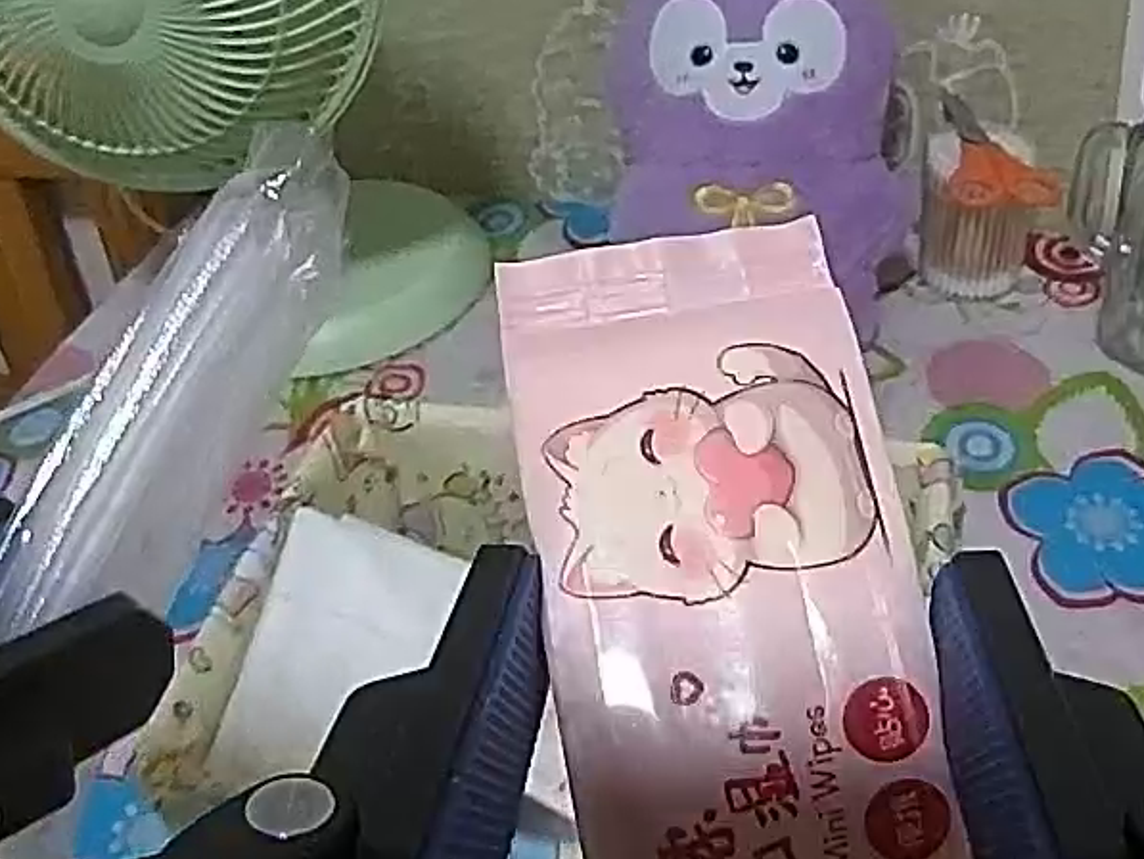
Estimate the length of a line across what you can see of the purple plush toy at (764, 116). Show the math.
Actual size ≈ 12.5 cm
Edge pixels: (618, 121), (884, 113)
Size in the image = √((884 − 618)² + (121 − 113)²) = 266 px
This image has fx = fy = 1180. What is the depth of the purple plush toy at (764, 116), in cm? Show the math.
Distance = focal length × actual size ÷ size in the image = 1180 × 12.5 ÷ 266 = 55.5 cm
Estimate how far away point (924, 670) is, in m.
0.11
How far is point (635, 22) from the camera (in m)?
0.56
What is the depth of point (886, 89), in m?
0.55
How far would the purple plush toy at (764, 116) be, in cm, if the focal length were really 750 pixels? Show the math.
Distance = focal length × actual size ÷ size in the image = 750 × 12.5 ÷ 266 = 35.2 cm
